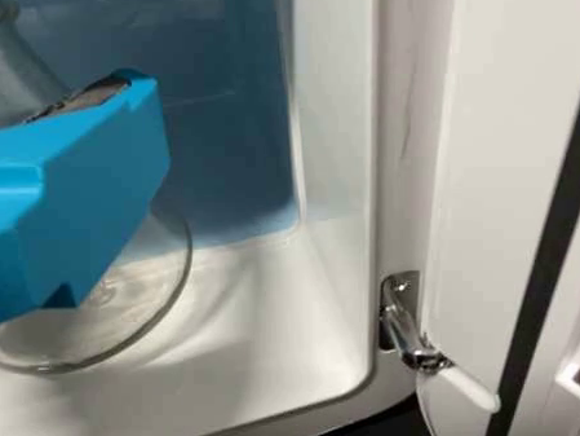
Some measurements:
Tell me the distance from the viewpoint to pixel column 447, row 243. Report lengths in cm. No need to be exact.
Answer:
Approximately 14 cm.
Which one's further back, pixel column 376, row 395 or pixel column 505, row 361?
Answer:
Pixel column 376, row 395.
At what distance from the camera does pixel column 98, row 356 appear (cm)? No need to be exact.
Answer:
Approximately 21 cm.
